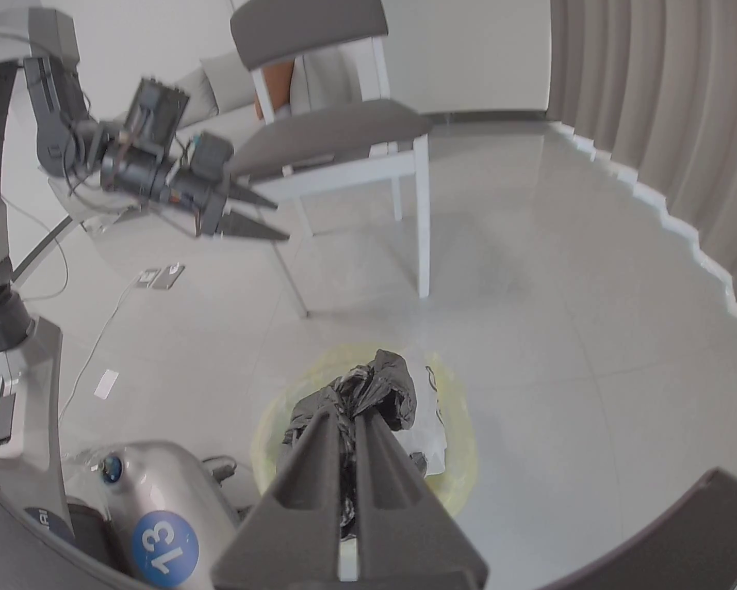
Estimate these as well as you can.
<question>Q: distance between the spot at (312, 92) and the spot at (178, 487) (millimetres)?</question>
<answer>1255 mm</answer>
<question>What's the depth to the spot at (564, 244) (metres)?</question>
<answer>0.753 m</answer>
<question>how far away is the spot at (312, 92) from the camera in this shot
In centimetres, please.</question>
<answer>89.5 cm</answer>
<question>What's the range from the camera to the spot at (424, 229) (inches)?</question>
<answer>21.6 in</answer>
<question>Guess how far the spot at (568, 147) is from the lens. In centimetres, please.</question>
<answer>122.5 cm</answer>
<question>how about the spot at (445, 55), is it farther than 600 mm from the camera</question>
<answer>Yes</answer>
